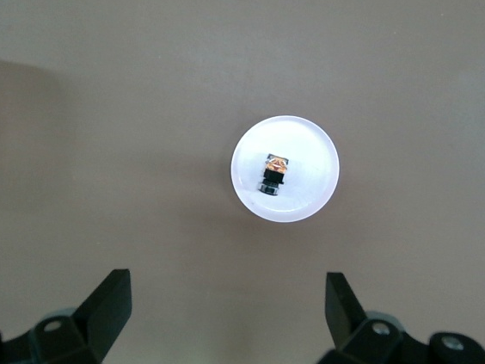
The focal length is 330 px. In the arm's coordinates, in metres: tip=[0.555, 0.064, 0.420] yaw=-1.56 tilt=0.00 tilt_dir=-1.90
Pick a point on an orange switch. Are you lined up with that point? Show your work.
Orange switch: at (274, 173)
Where the gripper would land: (243, 164)
Error right in the image ≈ 0.052 m
Error up in the image ≈ -0.012 m
Image right, in the arm's axes = (cos(yaw), sin(yaw)) = (cos(-1.56), sin(-1.56)) = (0.011, -1.000)
Image up, in the arm's axes = (-sin(yaw), cos(yaw)) = (1.000, 0.011)
Move = error right * image right + error up * image up = 0.052 * (0.011, -1.000) + (-0.012) * (1.000, 0.011) = (-0.011, -0.052) m
Goal = tip + move = (0.555, 0.064) + (-0.011, -0.052) = (0.544, 0.012) m
Length of the move = sqrt((-0.011)^2 + (-0.052)^2) = 0.053 m
Lined up (within 0.02 m)? 0.053 >= 0.02, so no
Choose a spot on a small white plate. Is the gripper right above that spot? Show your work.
Small white plate: at (316, 167)
Where the gripper would land: (243, 164)
Error right in the image ≈ 0.126 m
Error up in the image ≈ -0.005 m
Image right, in the arm's axes = (cos(yaw), sin(yaw)) = (cos(-1.56), sin(-1.56)) = (0.011, -1.000)
Image up, in the arm's axes = (-sin(yaw), cos(yaw)) = (1.000, 0.011)
Move = error right * image right + error up * image up = 0.126 * (0.011, -1.000) + (-0.005) * (1.000, 0.011) = (-0.004, -0.126) m
Goal = tip + move = (0.555, 0.064) + (-0.004, -0.126) = (0.551, -0.062) m
Length of the move = sqrt((-0.004)^2 + (-0.126)^2) = 0.126 m
Lined up (within 0.02 m)? 0.126 >= 0.02, so no
